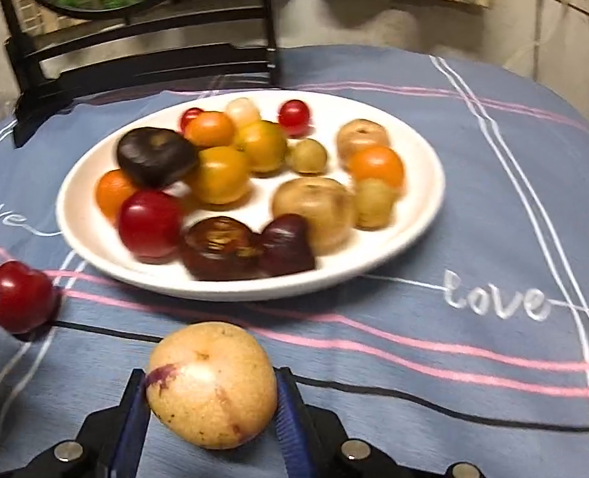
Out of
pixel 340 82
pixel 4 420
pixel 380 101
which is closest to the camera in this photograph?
pixel 4 420

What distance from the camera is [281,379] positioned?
0.371 ft

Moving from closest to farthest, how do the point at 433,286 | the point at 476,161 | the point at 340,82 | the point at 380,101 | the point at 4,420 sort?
the point at 4,420
the point at 433,286
the point at 476,161
the point at 380,101
the point at 340,82

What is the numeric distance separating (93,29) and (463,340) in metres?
1.301

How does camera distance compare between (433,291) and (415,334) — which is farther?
(433,291)

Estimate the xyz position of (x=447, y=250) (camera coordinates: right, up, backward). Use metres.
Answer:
(0.093, -0.005, -0.215)

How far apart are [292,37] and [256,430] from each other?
107.9cm

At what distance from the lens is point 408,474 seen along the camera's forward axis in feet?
0.243

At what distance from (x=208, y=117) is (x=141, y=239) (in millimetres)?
136

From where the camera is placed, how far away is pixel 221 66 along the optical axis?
0.420 m

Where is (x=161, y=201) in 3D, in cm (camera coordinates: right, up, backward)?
(-6.9, 2.1, -18.9)

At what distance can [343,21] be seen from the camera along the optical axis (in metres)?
0.924

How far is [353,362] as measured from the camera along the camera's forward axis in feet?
0.523

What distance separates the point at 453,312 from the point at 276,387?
0.114 m

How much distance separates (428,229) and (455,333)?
7.7 centimetres

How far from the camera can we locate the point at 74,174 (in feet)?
0.784

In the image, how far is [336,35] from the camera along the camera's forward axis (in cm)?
95.6

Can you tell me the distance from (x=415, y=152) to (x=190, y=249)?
17.3cm

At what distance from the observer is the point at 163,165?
0.652ft

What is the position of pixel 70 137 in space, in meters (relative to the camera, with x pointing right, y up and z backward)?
(-0.236, 0.118, -0.350)

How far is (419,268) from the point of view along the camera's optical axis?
8.10 inches

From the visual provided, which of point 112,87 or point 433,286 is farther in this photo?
point 112,87
